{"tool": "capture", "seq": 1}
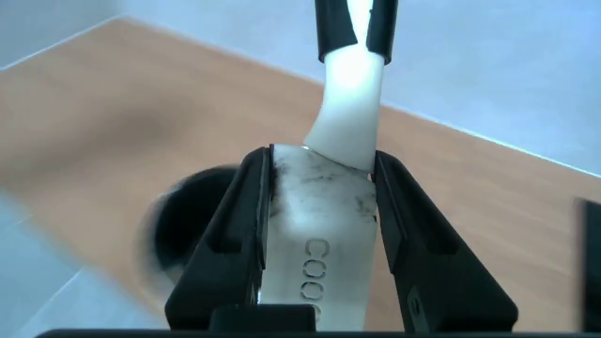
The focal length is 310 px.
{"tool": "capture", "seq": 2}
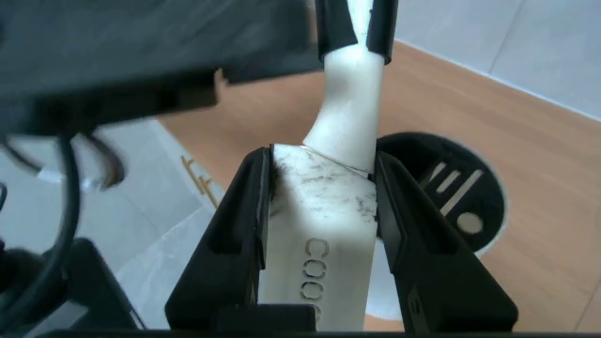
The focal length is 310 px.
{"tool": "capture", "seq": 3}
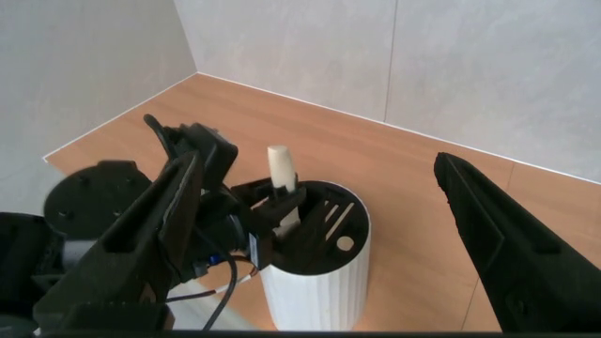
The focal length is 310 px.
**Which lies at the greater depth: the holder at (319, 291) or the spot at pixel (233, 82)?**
the spot at pixel (233, 82)

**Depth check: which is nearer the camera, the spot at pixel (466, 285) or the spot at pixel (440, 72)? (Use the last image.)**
the spot at pixel (466, 285)

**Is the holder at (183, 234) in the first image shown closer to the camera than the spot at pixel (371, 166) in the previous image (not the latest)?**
no

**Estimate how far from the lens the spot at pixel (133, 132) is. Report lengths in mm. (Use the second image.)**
1005 mm

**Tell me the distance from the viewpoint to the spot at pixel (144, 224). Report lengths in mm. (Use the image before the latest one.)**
1260 mm

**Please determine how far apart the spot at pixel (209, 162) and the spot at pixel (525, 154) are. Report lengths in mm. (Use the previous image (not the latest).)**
584 mm

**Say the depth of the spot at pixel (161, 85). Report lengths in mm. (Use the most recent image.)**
1086 mm

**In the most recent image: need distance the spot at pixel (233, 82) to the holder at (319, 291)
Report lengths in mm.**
944 mm

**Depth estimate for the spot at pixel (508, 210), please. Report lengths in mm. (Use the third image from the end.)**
538 mm

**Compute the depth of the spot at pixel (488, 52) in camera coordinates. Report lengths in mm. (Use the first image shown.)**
521 mm

